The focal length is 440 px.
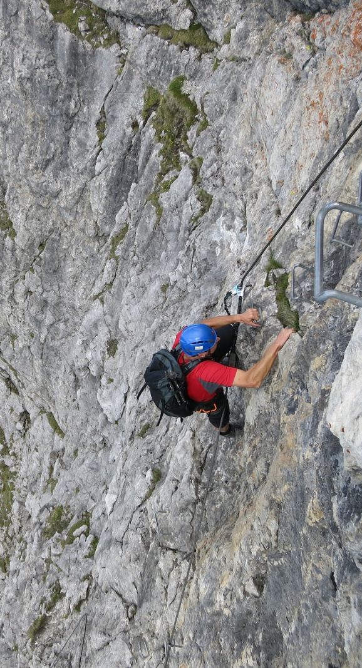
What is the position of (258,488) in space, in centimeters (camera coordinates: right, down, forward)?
(152, 300, 859)

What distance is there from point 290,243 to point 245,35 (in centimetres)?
1045

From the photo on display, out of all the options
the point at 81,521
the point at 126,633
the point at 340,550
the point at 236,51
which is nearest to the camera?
the point at 340,550

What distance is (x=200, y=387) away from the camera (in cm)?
902

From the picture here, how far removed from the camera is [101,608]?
1378 cm

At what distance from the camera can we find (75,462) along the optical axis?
24094mm

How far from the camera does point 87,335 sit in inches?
969

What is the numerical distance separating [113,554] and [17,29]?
26457mm

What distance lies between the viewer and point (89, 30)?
2259 centimetres

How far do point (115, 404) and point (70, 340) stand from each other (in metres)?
7.88

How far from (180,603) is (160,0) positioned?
22526 mm

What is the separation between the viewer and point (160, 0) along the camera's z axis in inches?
755

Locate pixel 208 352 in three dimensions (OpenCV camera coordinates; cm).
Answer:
(54, 36, 873)

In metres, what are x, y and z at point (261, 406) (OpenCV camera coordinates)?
(1.63, 1.47, 8.91)

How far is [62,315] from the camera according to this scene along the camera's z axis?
2802cm

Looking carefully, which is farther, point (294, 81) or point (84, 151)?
point (84, 151)

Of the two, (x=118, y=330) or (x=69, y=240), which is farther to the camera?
(x=69, y=240)

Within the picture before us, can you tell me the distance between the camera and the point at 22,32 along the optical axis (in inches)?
938

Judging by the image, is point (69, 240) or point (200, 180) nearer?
point (200, 180)

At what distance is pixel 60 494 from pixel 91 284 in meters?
11.9

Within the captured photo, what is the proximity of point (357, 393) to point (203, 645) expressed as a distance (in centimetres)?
643

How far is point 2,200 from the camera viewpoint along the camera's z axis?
29078 millimetres

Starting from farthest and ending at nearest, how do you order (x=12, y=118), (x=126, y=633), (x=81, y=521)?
1. (x=12, y=118)
2. (x=81, y=521)
3. (x=126, y=633)
